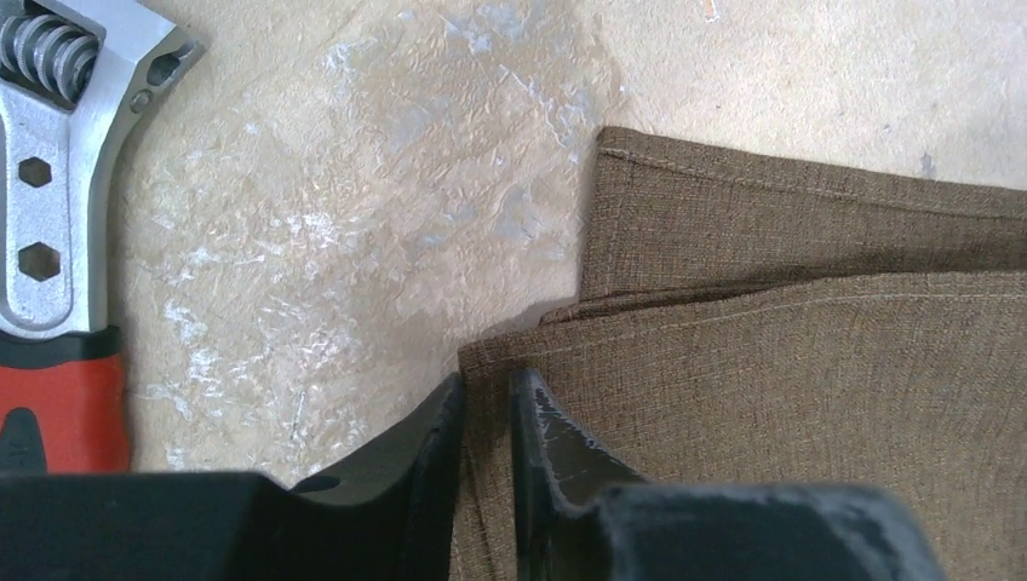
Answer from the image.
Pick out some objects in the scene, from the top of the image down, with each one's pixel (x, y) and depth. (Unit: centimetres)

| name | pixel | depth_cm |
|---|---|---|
| red adjustable wrench | [76, 76] | 11.6 |
| brown cloth napkin | [739, 317] | 16.1 |

